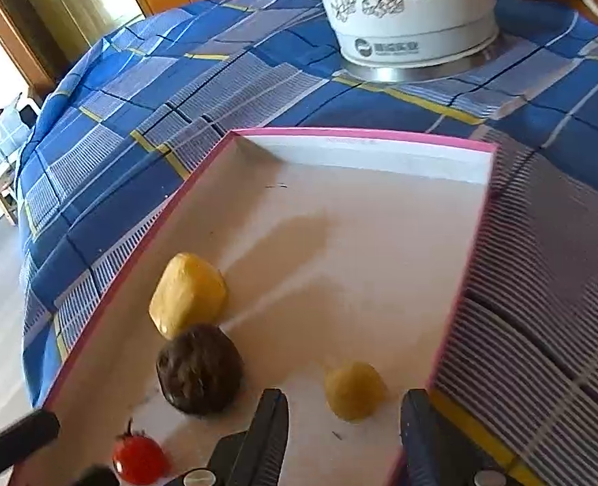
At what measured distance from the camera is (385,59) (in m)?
0.321

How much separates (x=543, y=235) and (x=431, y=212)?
2.45 inches

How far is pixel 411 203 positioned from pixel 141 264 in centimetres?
16.7

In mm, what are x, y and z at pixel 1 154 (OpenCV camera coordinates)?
(-1524, -490, 1709)

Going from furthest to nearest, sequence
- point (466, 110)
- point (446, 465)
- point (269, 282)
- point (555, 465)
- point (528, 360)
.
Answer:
point (466, 110)
point (269, 282)
point (528, 360)
point (555, 465)
point (446, 465)

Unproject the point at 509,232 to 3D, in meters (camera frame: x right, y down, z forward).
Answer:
(0.108, -0.007, 0.197)

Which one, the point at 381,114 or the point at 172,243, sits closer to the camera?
the point at 172,243

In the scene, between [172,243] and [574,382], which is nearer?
[574,382]

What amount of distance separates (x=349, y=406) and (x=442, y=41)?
279mm

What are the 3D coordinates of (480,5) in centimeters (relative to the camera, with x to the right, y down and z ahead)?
(13.7, -19.5, 27.3)

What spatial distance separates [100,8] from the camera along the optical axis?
136.35 inches

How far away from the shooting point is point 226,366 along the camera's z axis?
0.598ft

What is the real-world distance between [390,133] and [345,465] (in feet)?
0.582

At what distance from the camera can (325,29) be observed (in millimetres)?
434

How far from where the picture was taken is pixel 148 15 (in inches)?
51.35

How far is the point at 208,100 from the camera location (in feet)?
1.353

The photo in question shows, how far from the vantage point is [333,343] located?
0.628 ft

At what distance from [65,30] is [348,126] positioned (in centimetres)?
439.5

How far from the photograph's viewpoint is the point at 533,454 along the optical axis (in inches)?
5.12

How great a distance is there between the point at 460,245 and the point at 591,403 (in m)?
0.101

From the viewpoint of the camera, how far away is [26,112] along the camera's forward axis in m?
1.756

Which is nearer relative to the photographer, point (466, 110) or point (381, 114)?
point (466, 110)

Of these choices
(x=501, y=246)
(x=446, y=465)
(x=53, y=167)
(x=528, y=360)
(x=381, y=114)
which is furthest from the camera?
(x=53, y=167)
